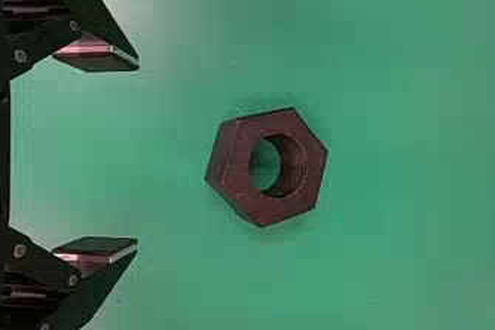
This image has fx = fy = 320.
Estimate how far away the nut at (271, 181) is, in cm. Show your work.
Physical size ≈ 8.5 cm
Endpoints: (250, 116), (284, 219)
Apparent size = √((284 - 250)² + (219 - 116)²) = 108 px
Distance from the camera = focal length × physical size / apparent size = 320 × 8.5 / 108 = 25.2 cm
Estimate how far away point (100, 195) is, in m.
0.250
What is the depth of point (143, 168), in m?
0.262
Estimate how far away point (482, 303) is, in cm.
43.5
